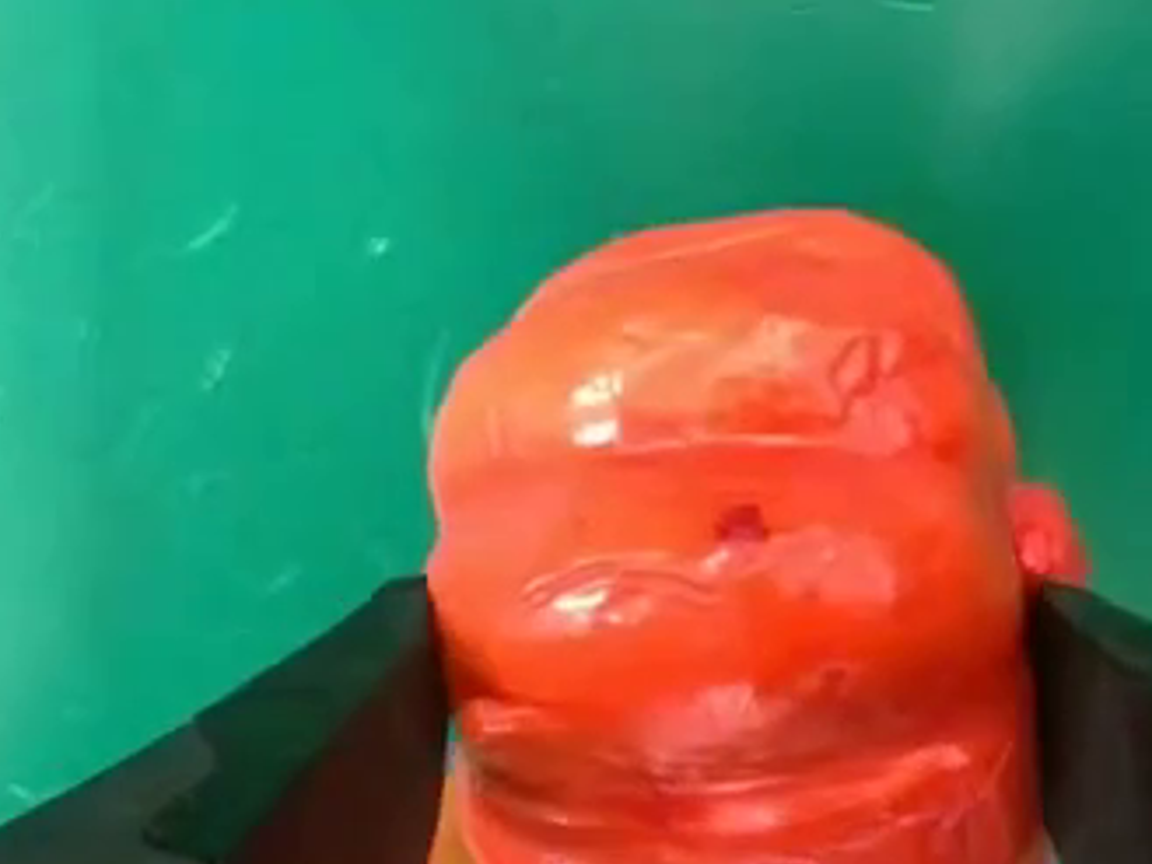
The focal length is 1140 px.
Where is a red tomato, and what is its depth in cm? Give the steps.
Pixel: (751, 540)
Endpoints: (448, 667), (1024, 589)
Span in the image = sqrt((1024 - 448)^2 + (667 - 589)^2) = 581 px
Physical span ≈ 5.0 cm
Distance from the camera = focal length * physical span / span in the image = 1140 * 5.0 / 581 = 9.8 cm
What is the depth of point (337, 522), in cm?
17.3
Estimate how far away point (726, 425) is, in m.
0.097
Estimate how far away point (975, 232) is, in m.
0.146
